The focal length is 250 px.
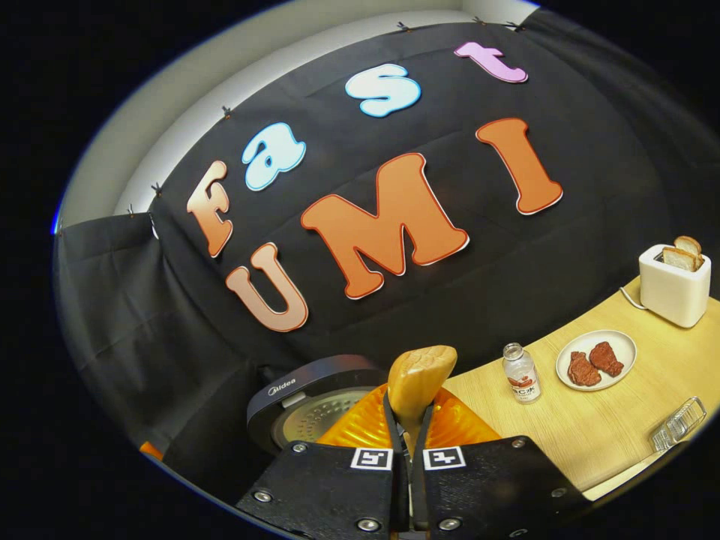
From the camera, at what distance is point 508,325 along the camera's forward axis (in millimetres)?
574

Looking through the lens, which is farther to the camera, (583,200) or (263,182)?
(263,182)

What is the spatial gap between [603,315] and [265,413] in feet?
2.635

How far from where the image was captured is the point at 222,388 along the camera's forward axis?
27.27 inches

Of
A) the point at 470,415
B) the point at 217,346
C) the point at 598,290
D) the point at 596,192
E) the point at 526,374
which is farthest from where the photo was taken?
the point at 217,346

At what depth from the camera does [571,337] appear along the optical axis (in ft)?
1.433

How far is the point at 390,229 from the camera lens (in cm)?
58.8

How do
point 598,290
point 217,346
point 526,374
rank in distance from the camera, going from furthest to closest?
point 217,346 → point 598,290 → point 526,374

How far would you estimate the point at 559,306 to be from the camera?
516 millimetres

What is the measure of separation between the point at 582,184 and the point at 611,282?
376 mm

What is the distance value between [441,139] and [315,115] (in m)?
0.384

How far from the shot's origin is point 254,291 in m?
0.785

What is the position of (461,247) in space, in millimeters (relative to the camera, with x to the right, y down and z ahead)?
(252, -65, 557)

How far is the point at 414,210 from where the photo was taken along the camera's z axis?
56.3cm

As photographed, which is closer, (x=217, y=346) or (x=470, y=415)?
(x=470, y=415)

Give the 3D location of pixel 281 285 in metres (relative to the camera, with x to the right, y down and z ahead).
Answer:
(-0.250, 0.053, 0.731)

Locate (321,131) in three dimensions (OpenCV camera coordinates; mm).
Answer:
(-132, -446, 579)

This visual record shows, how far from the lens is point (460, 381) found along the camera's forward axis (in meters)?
0.594

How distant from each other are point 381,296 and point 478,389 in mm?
402

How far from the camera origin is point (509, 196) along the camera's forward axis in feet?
1.619

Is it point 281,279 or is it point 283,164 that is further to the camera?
point 281,279

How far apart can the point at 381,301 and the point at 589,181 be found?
745 mm

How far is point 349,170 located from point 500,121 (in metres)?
0.443
